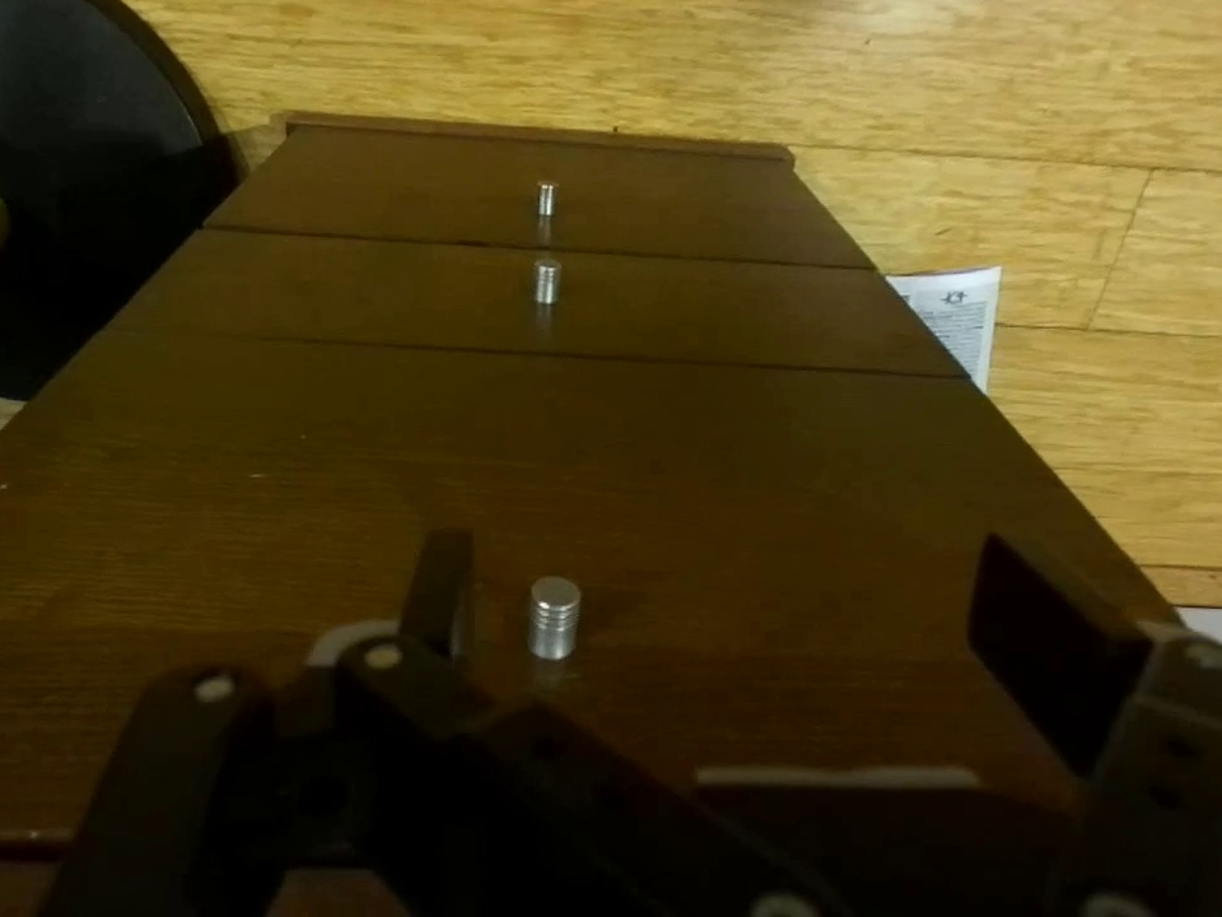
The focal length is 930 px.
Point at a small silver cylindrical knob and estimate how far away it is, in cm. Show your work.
Pixel: (553, 620)
Edge pixels: (550, 661), (557, 576)
Apparent span = √((557 − 550)² + (661 − 576)²) = 85 px
Real span ≈ 2.0 cm
Depth = focal length × real span / apparent span = 930 × 2.0 / 85 = 21.9 cm
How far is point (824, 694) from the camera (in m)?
0.222
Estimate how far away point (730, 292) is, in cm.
44.4
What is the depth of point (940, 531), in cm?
28.5
